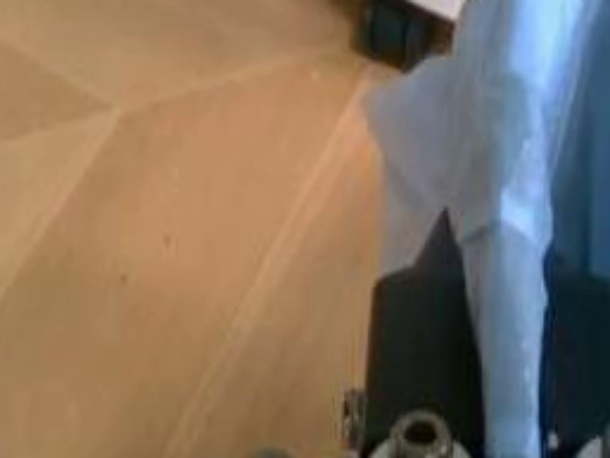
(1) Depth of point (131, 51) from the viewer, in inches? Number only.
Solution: 23.7
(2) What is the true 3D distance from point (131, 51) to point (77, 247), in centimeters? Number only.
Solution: 12.9
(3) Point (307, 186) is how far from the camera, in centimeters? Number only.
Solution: 54.2
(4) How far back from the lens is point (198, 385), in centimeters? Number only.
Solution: 48.9
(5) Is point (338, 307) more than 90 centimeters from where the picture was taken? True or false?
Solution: False
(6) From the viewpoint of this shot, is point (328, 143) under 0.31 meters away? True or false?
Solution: False
